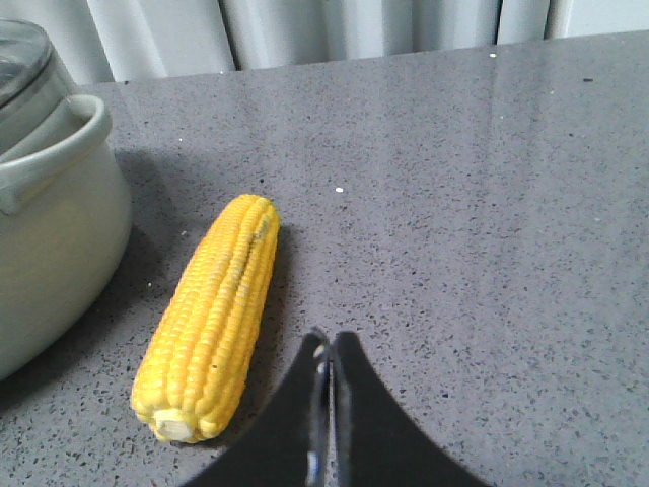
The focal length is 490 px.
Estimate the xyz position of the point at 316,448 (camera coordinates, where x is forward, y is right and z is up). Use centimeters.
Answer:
(7.2, -0.2, -3.1)

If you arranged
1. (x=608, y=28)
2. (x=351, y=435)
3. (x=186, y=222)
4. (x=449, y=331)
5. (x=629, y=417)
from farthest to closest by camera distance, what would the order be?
(x=608, y=28) → (x=186, y=222) → (x=449, y=331) → (x=629, y=417) → (x=351, y=435)

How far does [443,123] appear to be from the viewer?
1.430 feet

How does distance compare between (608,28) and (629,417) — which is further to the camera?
(608,28)

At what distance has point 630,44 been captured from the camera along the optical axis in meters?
0.509

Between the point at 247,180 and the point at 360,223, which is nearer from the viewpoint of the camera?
the point at 360,223

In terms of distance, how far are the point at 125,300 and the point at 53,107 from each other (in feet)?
0.407

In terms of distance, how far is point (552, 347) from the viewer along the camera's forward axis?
0.255m

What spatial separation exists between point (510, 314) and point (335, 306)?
0.098m

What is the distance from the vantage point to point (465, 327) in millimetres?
270

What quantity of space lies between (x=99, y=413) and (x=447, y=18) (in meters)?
0.530

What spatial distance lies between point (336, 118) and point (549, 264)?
0.243 metres

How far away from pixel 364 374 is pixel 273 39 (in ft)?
1.756

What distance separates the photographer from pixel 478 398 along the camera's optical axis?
0.783 feet

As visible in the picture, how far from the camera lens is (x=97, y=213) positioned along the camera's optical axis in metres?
0.281

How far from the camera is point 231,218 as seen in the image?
29.5cm

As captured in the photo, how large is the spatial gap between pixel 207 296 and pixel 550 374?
0.171 m

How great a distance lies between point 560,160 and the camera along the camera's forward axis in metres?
0.373

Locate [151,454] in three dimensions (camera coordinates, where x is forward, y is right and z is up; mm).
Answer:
(237, -84, -105)

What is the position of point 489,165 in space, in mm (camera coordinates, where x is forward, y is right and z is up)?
(379, 122, 51)

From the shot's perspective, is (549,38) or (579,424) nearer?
(579,424)

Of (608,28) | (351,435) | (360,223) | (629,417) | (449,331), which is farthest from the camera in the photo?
(608,28)

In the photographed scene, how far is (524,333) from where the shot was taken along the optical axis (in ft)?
0.864
